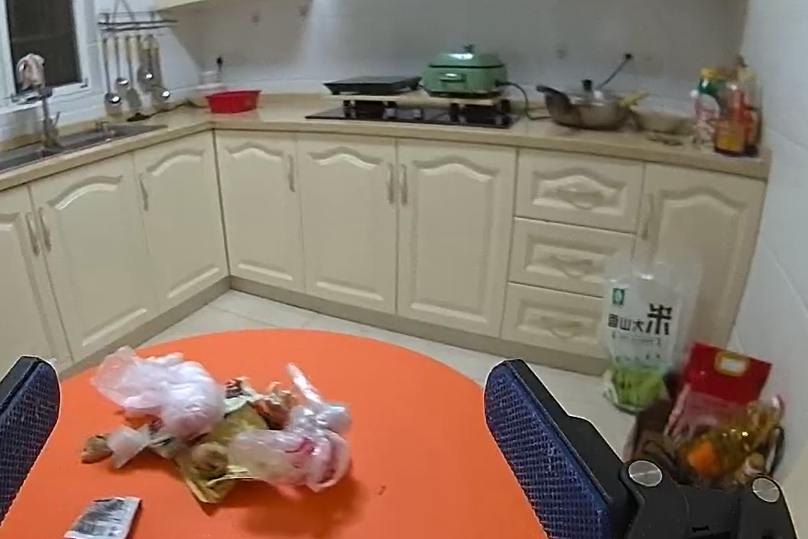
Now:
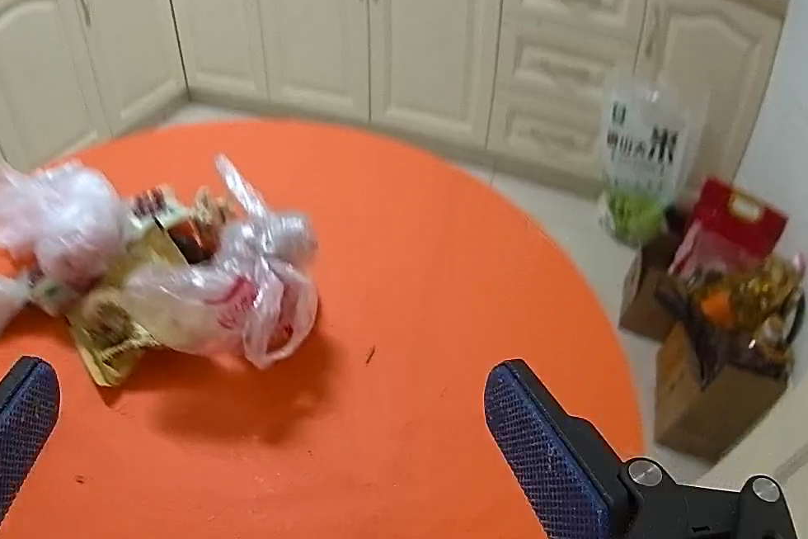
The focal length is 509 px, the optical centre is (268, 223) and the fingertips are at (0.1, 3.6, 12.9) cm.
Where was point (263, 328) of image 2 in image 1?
[319, 468]
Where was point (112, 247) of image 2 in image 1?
[216, 416]
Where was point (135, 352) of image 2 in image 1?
[230, 482]
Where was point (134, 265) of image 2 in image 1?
[230, 428]
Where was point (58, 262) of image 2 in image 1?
[178, 422]
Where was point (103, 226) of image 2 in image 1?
[210, 402]
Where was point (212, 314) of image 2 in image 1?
[288, 459]
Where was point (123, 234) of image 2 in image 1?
[221, 408]
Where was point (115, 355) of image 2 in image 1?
[216, 483]
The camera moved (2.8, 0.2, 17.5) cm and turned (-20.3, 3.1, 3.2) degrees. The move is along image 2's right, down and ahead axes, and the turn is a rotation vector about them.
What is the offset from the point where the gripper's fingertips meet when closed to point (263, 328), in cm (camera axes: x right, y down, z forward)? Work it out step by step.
In image 1: (319, 468)
Lens distortion: too large to triangulate
Depth ≈ 25.4 cm
Right of the camera = (x - centre x) × depth / focal length = (263 - 268) × 25.4 / 509 = -0.2 cm
Down from the camera = (y - centre y) × depth / focal length = (328 - 223) × 25.4 / 509 = 5.2 cm
From the fingertips = (right, down, depth) - fingertips = (-0.2, 5.2, 25.4) - (0.1, 3.6, 12.9) = (-0.3, 1.6, 12.5) cm
Is that point where the fingertips would close? no
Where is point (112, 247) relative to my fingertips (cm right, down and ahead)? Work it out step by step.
In image 1: (216, 416)
Lens distortion: small
Without the rotation = (216, 416) rotated by (20.3, -3.1, -3.2) degrees = (197, 231)
Parallax in x = 197 - 112 = 85 px
Pixels from centre = 197 - 268 = -71 px
Depth = (focal length × move right - pixels from centre × move ahead) / parallax = (509 × 2.8 - (-71) × 17.5) / 85 = (1425.2 - (-1242.5)) / 85 = 2667.7 / 85 = 31.4 cm
Right of the camera ≈ -10.0 cm
Down from the camera ≈ 1.5 cm
From the fingertips = (right, down, depth) - fingertips = (-10.0, 1.5, 31.4) - (0.1, 3.6, 12.9) = (-10.1, -2.1, 18.5) cm
Is that point where the fingertips would close? no
